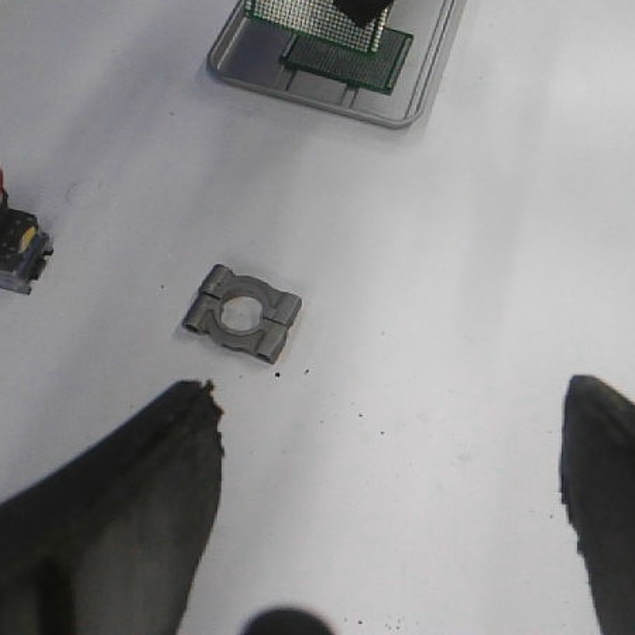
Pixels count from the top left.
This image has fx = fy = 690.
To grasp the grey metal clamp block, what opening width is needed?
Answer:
5.2 centimeters
